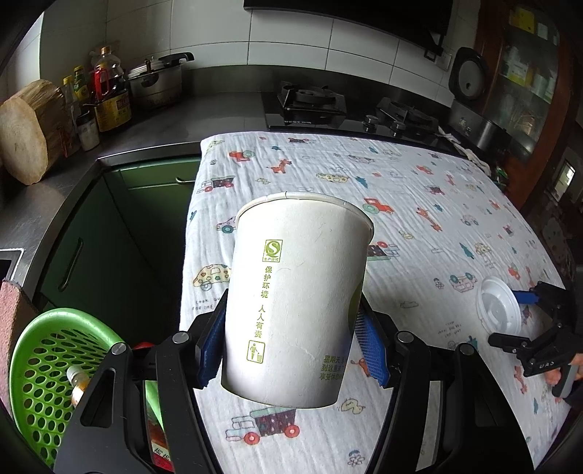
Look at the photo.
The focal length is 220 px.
1. How far away from the viewer does the spot at (320,283) sit (cm)? No need to be exact.
~8 centimetres
2. what depth is the spot at (273,419) at
Answer in cm. No need to be exact.
~12 centimetres
3. How much extra depth does the spot at (348,366) have over the spot at (336,240) (cm)? No need to be exact.
~7 centimetres
4. depth of the spot at (322,217)
Answer in cm. No need to be exact.
~9 centimetres
5. whether the spot at (219,287) is farther from the viewer than the spot at (348,64)
No
